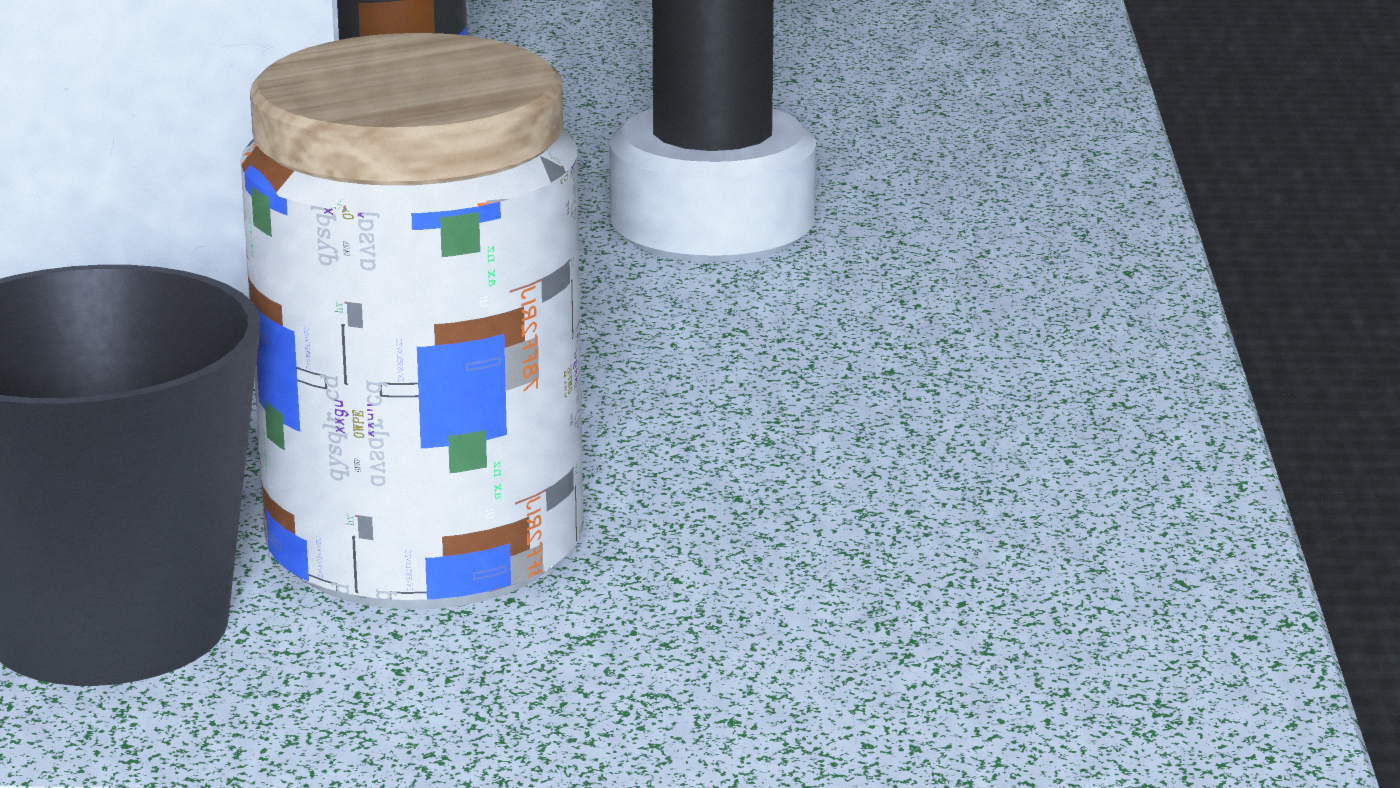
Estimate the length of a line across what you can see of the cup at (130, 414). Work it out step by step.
True size ≈ 10.8 cm
Edges: (130, 265), (130, 681)
Apparent size = 681 - 265 = 416 px
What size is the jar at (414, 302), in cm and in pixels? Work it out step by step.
True size ≈ 14.9 cm
Edges: (403, 33), (428, 608)
Apparent size = sqrt((428 - 403)^2 + (608 - 33)^2) = 576 px
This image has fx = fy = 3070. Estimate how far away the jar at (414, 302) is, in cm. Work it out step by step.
Distance = focal length * true size / apparent size = 3070 * 14.9 / 576 = 79.4 cm
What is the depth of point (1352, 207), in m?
2.828
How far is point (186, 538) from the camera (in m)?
0.744
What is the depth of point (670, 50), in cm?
99.6
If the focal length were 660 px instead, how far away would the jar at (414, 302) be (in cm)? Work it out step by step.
Distance = focal length * true size / apparent size = 660 * 14.9 / 576 = 17.1 cm
